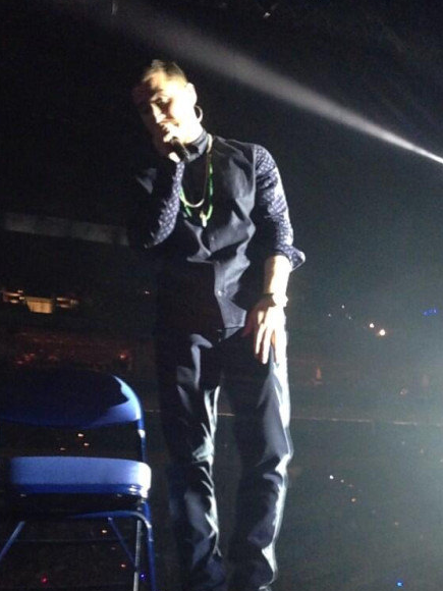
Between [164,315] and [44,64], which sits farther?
[44,64]

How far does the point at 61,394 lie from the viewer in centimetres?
202

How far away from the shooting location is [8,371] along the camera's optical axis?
3153 millimetres

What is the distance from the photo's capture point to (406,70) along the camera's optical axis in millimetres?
3903

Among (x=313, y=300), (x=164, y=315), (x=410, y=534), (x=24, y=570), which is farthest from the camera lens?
(x=313, y=300)

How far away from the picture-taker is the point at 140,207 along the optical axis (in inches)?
70.5

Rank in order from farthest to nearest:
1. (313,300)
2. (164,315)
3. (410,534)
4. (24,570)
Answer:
(313,300) → (410,534) → (24,570) → (164,315)

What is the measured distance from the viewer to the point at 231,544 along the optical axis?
165cm

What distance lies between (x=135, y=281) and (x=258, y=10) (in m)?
1.59

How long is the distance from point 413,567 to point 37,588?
2089mm

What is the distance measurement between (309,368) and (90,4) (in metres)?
2.10

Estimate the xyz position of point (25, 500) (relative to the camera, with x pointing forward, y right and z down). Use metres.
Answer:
(1.59, -0.46, 0.48)

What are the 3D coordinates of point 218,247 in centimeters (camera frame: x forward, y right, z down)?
(183, -1, -13)

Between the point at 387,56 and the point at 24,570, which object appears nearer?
the point at 24,570

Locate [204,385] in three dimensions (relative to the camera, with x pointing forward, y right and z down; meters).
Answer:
(1.75, -0.04, 0.23)

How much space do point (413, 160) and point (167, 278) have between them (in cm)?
310

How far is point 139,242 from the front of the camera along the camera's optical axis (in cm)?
179

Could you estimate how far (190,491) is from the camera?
165 cm

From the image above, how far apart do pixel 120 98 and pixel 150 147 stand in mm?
370

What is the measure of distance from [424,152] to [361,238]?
677mm

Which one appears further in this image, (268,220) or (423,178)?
(423,178)

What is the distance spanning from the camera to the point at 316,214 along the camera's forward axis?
4.65m

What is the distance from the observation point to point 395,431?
12.1 ft
